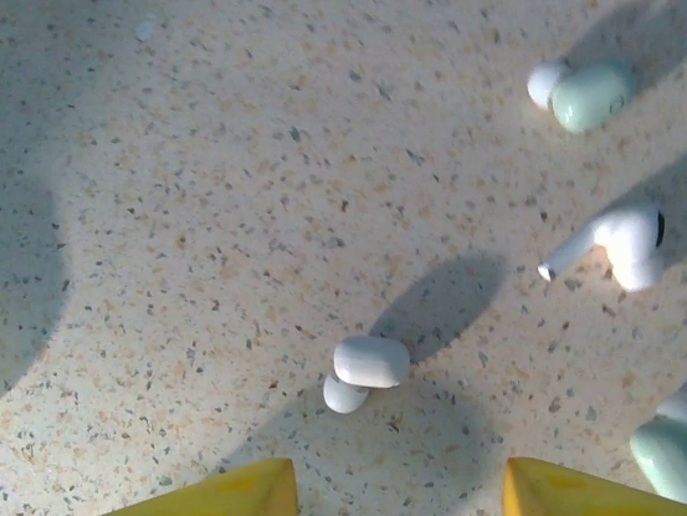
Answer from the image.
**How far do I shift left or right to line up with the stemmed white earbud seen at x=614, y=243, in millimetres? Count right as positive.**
+56

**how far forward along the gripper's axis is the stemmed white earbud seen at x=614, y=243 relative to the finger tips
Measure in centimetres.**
5.1

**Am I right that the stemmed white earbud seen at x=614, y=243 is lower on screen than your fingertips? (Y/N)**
N.

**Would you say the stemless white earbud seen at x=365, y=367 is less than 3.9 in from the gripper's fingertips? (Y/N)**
Y.

